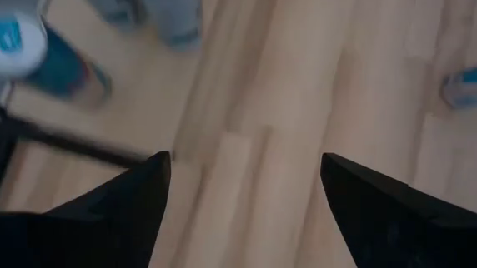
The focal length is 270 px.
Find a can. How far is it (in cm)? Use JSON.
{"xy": [18, 51], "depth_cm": 18.1}
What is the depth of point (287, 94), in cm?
37.3
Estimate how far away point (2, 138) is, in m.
0.329
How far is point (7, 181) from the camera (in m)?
0.333
